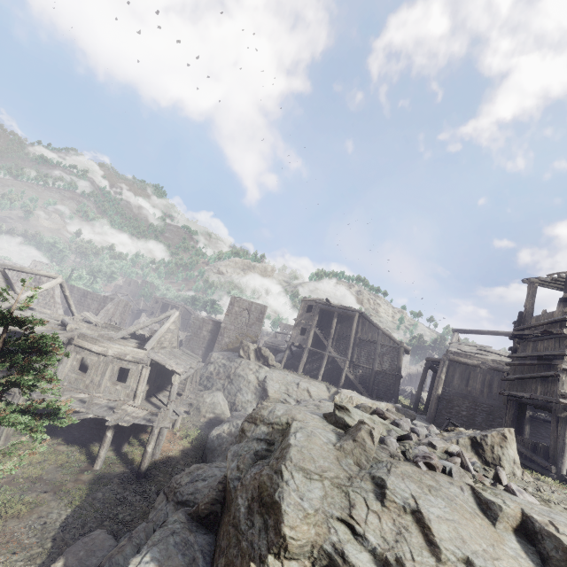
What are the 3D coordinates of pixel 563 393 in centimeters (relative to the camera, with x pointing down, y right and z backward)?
(423, 1076, -1088)

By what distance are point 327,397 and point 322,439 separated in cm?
2139

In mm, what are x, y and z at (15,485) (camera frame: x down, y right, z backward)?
(8431, -11211, -11859)

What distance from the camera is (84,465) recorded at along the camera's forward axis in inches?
564

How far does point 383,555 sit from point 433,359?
25.4 meters

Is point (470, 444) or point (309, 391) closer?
point (470, 444)

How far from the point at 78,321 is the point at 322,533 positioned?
25.7m

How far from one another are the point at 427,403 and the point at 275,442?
28241 millimetres

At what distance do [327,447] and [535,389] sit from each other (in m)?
11.6

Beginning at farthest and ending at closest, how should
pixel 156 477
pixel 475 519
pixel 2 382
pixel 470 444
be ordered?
pixel 156 477, pixel 470 444, pixel 2 382, pixel 475 519

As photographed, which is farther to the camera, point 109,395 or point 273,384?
point 273,384

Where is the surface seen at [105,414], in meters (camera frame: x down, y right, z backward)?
(6.83, -9.29, -14.83)

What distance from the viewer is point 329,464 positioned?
624 cm

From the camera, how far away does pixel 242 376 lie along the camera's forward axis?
1091 inches

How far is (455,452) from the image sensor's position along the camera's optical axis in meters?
8.03

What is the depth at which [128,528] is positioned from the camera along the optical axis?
1109 cm

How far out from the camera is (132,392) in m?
17.3

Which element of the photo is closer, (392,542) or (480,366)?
(392,542)

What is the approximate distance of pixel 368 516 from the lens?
542cm

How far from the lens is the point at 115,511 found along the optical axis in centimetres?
1180

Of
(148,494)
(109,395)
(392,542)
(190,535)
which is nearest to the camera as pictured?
(392,542)

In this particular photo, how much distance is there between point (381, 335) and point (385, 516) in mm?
27982

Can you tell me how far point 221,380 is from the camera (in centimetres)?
2847
